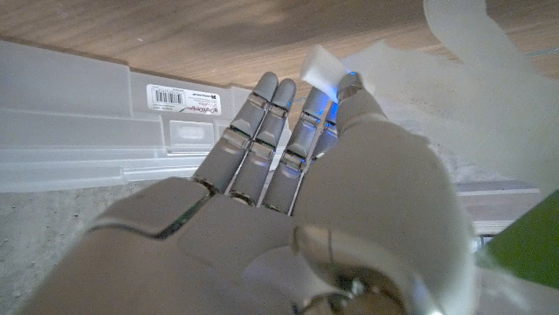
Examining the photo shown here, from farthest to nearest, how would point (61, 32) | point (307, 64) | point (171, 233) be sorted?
point (61, 32)
point (307, 64)
point (171, 233)

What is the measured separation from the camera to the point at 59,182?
0.165m

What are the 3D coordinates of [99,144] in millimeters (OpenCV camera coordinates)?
(-158, -16, 167)

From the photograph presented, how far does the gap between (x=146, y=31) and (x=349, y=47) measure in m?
0.188

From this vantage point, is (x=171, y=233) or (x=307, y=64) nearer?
(x=171, y=233)

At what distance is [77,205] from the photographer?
40.4cm

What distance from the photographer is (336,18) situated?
165 millimetres

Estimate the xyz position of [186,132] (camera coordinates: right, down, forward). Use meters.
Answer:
(-0.105, -0.032, 0.211)

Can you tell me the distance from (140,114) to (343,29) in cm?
20.9

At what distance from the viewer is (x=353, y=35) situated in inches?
7.36

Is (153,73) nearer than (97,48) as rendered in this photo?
No

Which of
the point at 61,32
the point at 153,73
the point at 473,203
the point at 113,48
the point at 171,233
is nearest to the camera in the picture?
the point at 171,233

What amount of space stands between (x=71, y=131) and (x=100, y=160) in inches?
1.11

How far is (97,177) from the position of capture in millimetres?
172

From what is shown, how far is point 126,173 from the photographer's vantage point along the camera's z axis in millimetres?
181

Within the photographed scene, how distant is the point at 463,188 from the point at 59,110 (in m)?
0.715

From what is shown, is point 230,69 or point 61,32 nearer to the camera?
point 61,32

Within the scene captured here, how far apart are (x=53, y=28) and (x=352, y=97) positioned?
0.220 meters

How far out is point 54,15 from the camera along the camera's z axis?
0.134 meters

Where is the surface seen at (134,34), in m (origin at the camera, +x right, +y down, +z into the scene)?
(-0.121, -0.098, 0.158)

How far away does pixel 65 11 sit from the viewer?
0.435 ft

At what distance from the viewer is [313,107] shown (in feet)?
0.426

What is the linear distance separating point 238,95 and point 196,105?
0.055 metres
